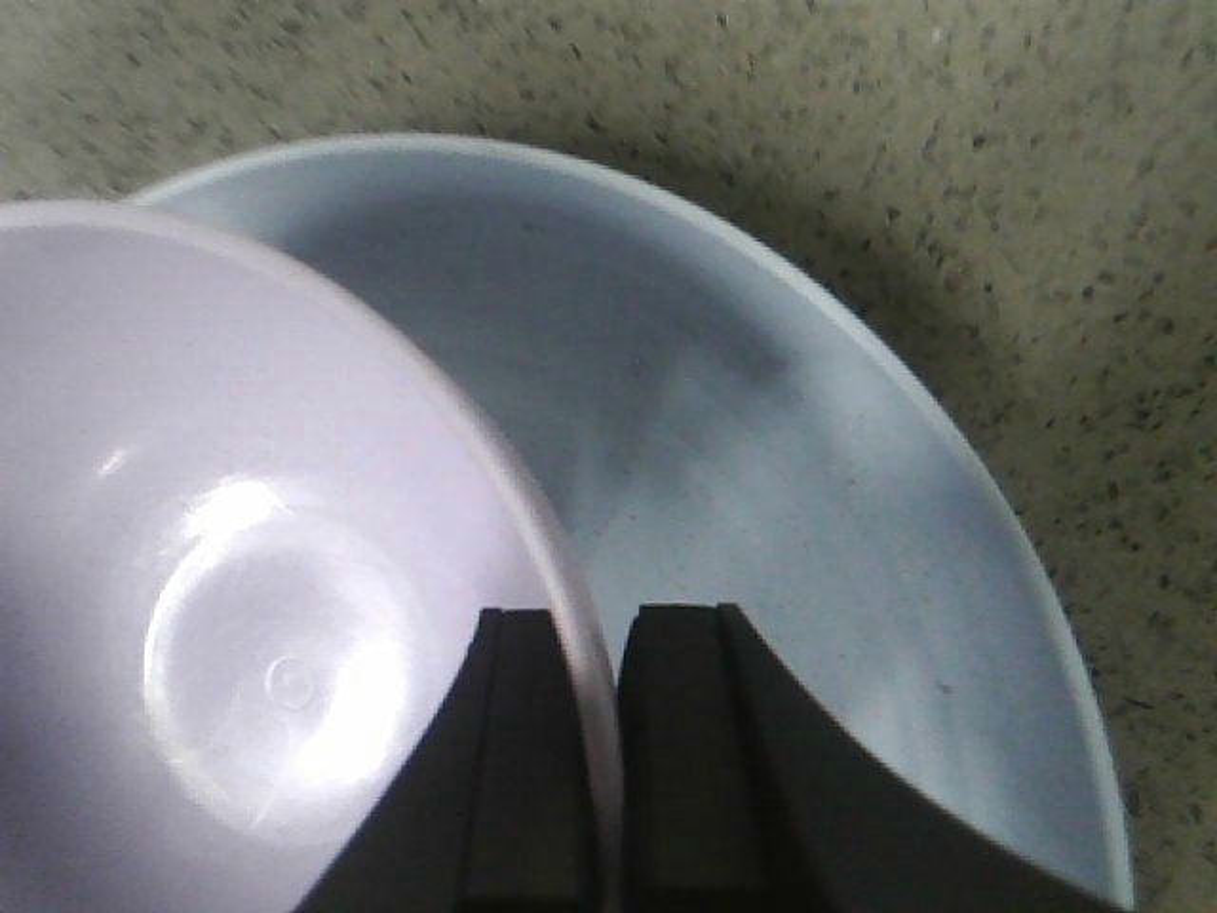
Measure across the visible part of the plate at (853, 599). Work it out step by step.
Physical size ≈ 15.9 cm
Opposite edges: (369, 138), (1128, 860)
Size in pixels = √((1128 − 369)² + (860 − 138)²) = 1048 px
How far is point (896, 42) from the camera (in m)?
0.177
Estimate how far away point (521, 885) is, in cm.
6.9
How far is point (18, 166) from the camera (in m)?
0.215
